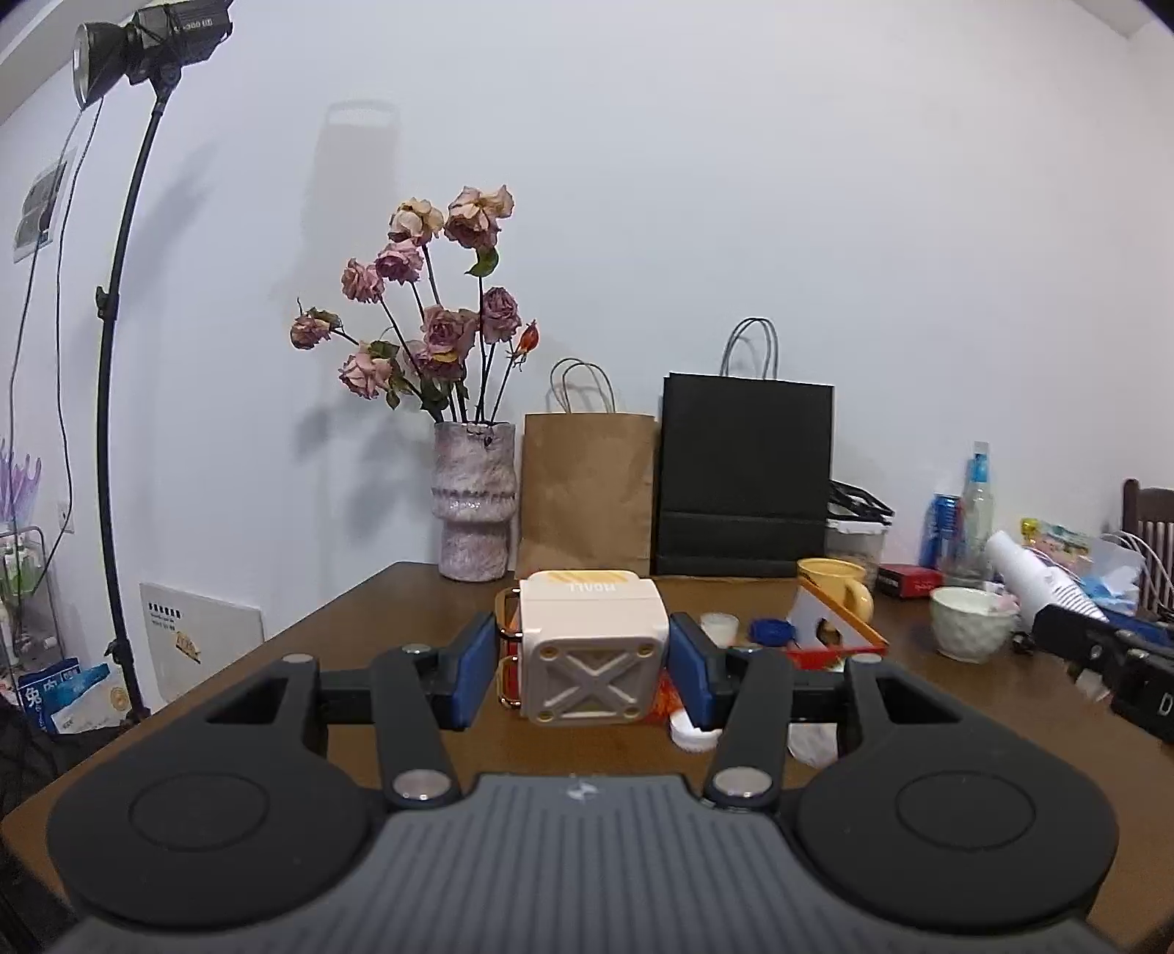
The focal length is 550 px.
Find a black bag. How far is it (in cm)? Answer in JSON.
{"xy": [743, 472], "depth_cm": 76.8}
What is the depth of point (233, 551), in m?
0.981
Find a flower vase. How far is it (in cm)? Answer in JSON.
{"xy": [475, 478], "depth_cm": 79.0}
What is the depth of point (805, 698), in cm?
9.3
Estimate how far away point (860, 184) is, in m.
0.801
